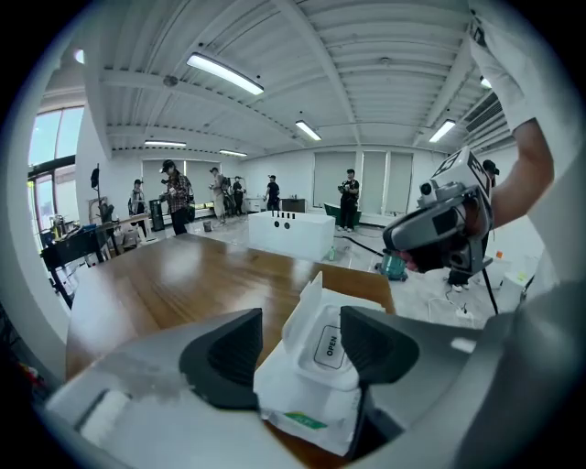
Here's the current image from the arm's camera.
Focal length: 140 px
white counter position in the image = x=291, y=233
